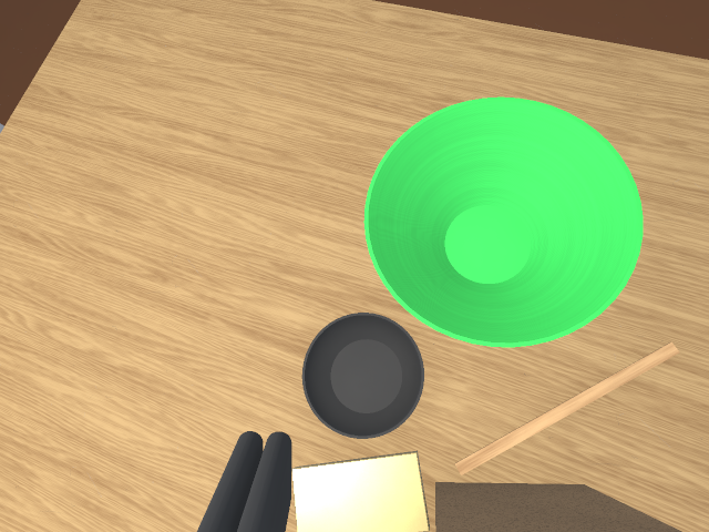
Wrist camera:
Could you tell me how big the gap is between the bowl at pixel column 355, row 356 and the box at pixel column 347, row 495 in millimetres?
19
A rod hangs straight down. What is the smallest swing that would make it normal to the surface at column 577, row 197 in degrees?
49
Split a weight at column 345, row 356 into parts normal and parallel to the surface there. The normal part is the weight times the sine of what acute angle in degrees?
89
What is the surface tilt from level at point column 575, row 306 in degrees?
51
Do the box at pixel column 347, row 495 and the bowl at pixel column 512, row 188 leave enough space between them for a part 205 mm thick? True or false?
False
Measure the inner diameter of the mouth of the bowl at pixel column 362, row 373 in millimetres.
102
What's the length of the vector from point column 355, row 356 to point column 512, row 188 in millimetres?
216
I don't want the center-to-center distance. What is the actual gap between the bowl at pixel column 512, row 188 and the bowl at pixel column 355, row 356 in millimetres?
35
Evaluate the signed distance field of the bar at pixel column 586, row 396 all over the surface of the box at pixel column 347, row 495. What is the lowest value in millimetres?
29
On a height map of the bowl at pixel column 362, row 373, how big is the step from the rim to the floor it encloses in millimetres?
26
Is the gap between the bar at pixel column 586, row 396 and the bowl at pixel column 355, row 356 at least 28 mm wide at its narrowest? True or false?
True
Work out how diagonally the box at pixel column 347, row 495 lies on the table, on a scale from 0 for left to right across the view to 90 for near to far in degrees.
8
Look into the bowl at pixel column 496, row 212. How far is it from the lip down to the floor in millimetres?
76
